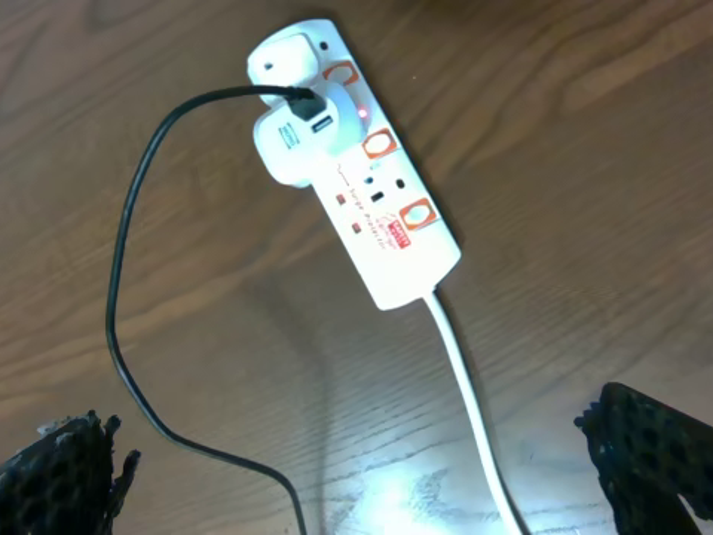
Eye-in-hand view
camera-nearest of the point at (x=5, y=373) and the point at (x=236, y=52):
point at (x=236, y=52)
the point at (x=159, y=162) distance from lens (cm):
38
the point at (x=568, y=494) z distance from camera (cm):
33
